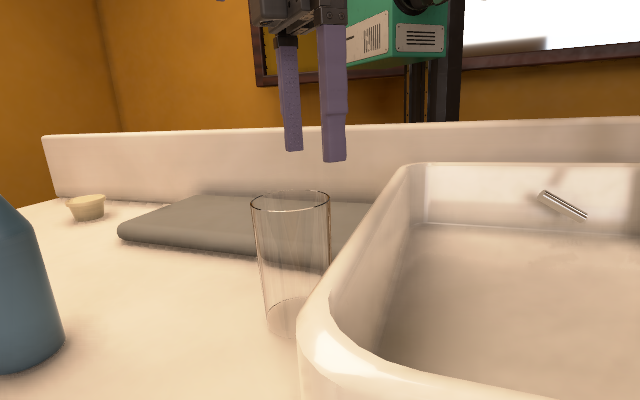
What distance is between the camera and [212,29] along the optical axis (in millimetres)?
1591

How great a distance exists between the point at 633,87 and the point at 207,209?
140.9cm

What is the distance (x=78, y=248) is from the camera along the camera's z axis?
23.04 inches

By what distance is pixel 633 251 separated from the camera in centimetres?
42.6

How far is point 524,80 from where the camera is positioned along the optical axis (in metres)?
1.234

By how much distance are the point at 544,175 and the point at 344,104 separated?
372 millimetres

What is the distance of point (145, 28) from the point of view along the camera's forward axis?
1712 mm

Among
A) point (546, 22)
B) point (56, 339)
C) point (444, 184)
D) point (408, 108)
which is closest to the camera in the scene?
point (56, 339)

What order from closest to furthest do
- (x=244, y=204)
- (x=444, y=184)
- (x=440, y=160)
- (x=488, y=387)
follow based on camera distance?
(x=488, y=387) < (x=444, y=184) < (x=440, y=160) < (x=244, y=204)

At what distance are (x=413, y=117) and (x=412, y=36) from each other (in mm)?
269

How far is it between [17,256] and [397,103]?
133.1cm

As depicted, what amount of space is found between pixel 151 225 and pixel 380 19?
2.070ft

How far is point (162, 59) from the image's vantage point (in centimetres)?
172.8

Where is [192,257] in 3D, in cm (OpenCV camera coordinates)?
(-19.6, 8.8, 52.4)

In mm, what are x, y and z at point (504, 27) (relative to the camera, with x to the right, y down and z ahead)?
(598, -559, 1103)

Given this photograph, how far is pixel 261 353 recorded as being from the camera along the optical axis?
31.1 centimetres

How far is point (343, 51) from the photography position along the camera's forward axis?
0.247 metres

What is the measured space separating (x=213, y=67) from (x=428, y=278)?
5.198 feet

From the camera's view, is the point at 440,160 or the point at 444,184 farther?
the point at 440,160

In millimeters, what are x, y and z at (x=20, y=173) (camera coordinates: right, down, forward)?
(-1307, -116, 1486)

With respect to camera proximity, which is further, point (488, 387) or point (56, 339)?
point (56, 339)

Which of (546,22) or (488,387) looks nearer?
(488,387)

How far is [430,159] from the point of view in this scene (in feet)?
1.950
